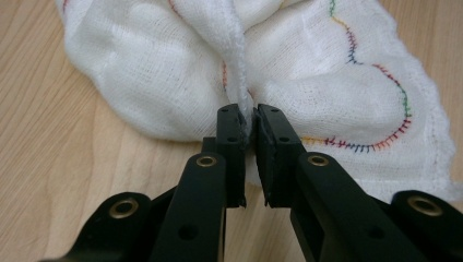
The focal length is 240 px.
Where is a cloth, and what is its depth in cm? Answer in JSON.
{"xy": [177, 57], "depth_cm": 10.9}
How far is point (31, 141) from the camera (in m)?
0.13
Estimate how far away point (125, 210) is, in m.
0.06
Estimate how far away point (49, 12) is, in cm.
16.3
